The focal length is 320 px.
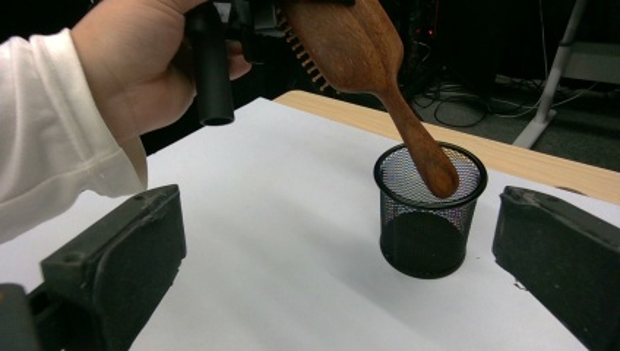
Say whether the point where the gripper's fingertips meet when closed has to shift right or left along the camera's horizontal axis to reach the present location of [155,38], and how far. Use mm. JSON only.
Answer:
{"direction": "left", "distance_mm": 93}

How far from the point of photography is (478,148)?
0.47 meters

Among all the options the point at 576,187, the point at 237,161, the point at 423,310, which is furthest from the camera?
the point at 237,161

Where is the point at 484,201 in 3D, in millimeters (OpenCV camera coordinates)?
(199, 30, 359)

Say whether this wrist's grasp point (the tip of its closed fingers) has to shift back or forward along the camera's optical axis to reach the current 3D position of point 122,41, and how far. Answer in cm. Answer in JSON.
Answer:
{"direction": "forward", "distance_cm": 5.5}

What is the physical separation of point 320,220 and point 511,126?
60.84 inches

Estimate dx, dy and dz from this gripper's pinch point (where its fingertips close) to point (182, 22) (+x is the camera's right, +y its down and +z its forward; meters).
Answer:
(-0.082, -0.094, 0.069)

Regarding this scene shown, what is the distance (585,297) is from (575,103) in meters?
2.09

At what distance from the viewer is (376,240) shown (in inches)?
13.35

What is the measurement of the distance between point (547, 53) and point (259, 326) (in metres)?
1.83

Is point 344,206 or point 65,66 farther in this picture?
point 344,206

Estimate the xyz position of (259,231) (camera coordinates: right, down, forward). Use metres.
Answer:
(-0.059, 0.067, 0.374)

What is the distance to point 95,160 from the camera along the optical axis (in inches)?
6.90

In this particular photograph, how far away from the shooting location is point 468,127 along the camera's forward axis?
5.211 feet

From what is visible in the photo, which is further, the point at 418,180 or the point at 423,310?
the point at 418,180

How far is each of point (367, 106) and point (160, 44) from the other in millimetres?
1651

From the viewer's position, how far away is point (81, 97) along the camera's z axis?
0.532 feet

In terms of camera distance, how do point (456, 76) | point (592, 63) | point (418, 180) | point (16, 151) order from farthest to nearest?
point (456, 76), point (592, 63), point (418, 180), point (16, 151)

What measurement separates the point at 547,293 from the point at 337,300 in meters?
0.24

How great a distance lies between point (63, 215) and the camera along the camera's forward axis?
451 millimetres

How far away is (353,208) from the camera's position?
382 mm

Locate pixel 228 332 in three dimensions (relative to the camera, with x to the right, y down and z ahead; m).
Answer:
(-0.072, 0.141, 0.283)

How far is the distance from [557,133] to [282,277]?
5.489 ft

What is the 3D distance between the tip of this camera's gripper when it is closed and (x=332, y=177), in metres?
0.32

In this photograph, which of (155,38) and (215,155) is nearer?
(155,38)

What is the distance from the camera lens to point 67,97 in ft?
0.53

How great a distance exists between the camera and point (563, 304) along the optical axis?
70 mm
